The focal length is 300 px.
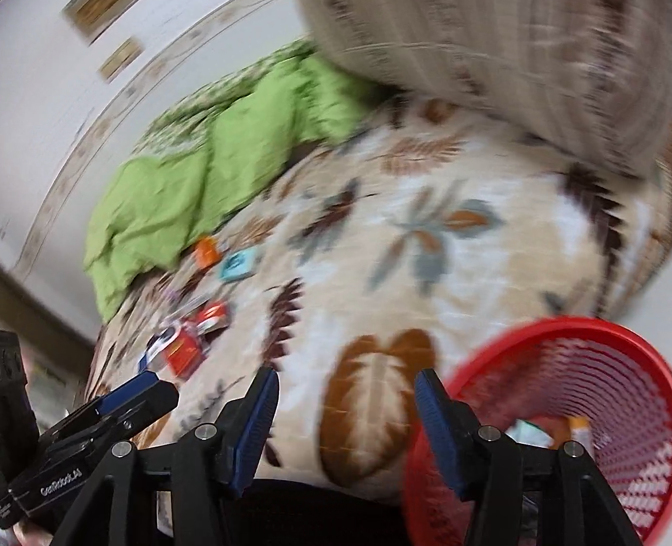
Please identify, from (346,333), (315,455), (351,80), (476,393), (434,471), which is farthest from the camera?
(351,80)

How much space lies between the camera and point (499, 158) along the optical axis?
0.33m

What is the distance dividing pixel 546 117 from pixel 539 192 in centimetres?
9.1

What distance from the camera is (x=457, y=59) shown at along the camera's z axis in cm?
32.6

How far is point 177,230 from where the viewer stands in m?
0.72

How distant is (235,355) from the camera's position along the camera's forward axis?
14.43 inches

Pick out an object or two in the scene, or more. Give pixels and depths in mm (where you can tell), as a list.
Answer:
- red packet (187, 348): 405 mm
- bedspread (401, 259): 310 mm
- red mesh basket (637, 397)

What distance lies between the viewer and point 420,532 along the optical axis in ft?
0.44

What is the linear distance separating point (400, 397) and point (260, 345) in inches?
7.41

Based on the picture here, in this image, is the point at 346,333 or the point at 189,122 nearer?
the point at 346,333

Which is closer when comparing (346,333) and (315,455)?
(315,455)

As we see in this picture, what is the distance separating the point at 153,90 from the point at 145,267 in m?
0.64

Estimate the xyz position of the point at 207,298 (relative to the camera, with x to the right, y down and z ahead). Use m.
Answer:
(-0.238, 0.044, 0.524)

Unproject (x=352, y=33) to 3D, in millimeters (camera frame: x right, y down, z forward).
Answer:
(28, -490, 472)

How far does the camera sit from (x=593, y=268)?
7.87 inches

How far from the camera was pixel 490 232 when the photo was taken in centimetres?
26.8

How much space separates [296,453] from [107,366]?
74.4cm

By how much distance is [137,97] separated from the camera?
2.512ft
